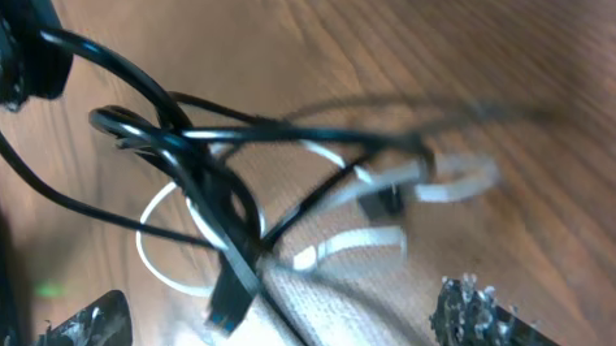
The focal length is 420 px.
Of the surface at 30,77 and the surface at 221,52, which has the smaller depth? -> The surface at 30,77.
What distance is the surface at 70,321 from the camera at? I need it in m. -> Approximately 0.07 meters.
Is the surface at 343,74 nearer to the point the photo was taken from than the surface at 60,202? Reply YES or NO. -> YES.
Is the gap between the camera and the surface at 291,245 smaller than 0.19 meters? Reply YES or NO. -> NO.
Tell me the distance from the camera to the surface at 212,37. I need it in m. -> Approximately 0.40 meters.
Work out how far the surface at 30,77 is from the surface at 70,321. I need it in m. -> Approximately 0.06 meters.
